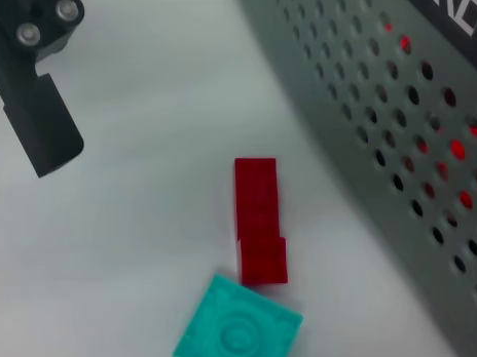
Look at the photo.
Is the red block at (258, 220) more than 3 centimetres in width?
No
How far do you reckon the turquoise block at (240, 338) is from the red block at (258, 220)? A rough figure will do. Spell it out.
Four centimetres
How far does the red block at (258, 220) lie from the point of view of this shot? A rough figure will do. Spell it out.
Twenty-two centimetres
